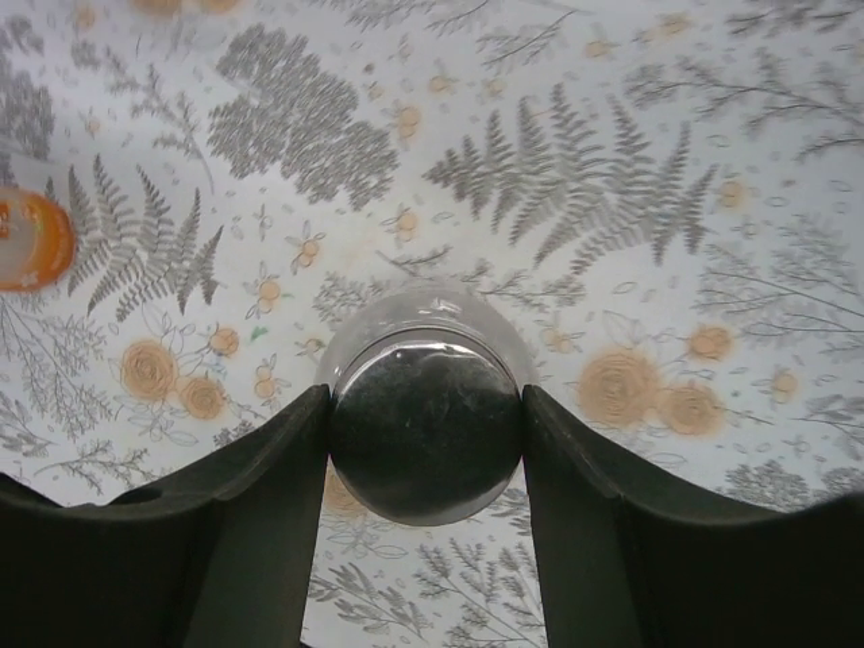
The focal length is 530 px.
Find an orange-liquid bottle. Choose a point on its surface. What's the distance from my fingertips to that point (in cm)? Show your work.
Where the fingertips would meet: pixel (427, 398), depth ~ 14.9 cm
Orange-liquid bottle: pixel (37, 236), depth ~ 30.1 cm
Forward = object depth - fingertip depth = 30.1 - 14.9 = 15.2 cm
Right of the fingertips ~ -22.5 cm
Down from the fingertips ~ -7.2 cm
Straight-line distance = sqrt(forward**2 + right**2 + down**2) = sqrt(15.2**2 + (-22.5)**2 + (-7.2)**2) = 28.1 cm
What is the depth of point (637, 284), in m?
0.294
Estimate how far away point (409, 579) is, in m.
0.324
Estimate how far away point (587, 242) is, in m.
0.296
